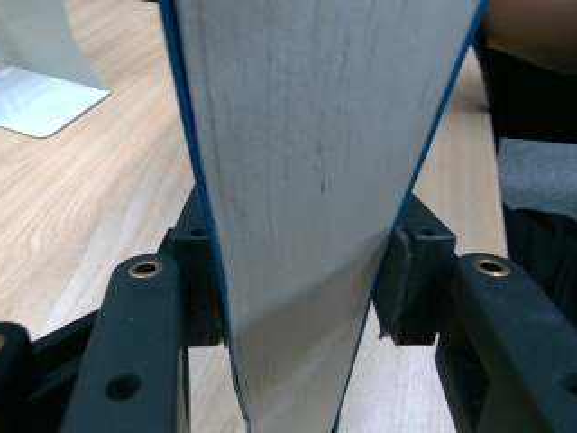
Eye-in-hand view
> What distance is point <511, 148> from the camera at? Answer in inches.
I'd estimate 53.9 inches.
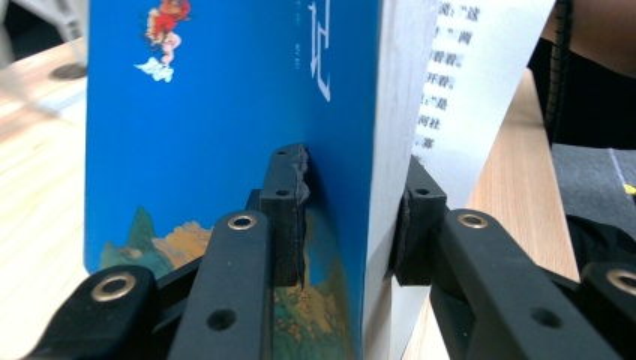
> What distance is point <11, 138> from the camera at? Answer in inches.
I'd estimate 11.1 inches.
